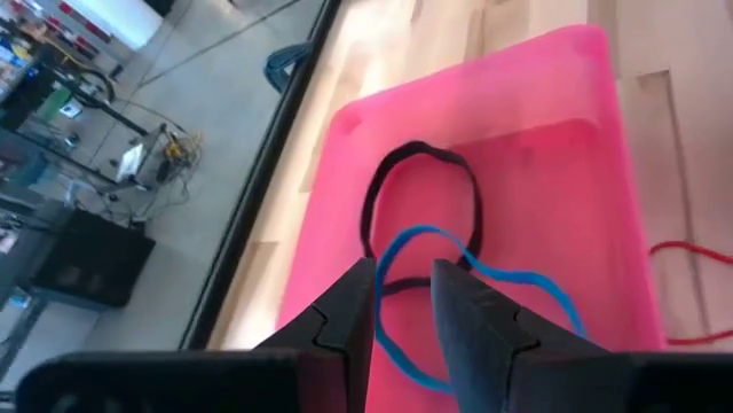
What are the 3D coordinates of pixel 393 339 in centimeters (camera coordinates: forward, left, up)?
(24.9, -1.6, -8.6)

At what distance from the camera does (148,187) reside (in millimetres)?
2729

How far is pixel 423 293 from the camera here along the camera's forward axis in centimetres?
25.3

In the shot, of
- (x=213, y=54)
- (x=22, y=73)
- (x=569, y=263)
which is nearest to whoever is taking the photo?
(x=569, y=263)

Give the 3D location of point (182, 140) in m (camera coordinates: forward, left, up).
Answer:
(2.887, 1.463, 0.546)

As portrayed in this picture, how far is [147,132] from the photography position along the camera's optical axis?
3.064 m

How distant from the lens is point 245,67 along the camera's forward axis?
2.907 m

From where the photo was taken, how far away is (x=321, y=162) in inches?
11.34

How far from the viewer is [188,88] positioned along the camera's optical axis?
337.1 centimetres

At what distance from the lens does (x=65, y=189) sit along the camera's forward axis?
2.759 m

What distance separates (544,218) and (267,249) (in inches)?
9.99

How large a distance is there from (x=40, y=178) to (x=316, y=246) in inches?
132.71

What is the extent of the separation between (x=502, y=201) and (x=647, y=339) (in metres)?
0.112

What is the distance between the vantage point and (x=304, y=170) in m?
0.398

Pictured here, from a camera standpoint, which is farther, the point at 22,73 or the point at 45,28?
the point at 45,28

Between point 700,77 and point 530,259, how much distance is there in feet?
0.486

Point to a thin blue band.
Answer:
(522, 278)

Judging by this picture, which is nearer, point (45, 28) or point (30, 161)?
point (30, 161)
